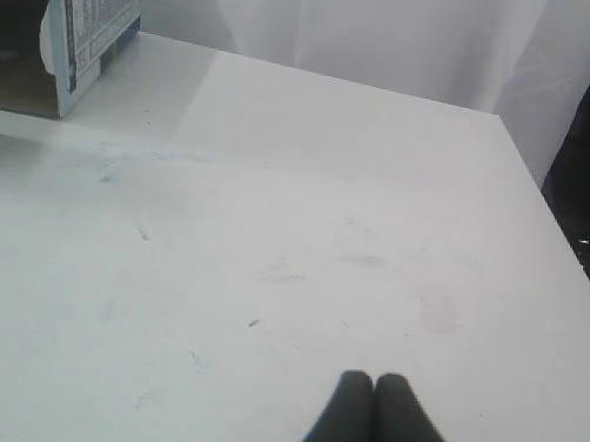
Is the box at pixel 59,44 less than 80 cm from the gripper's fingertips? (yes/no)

Yes.

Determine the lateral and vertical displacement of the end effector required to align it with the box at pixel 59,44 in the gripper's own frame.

23.4 cm left, 7.1 cm up.

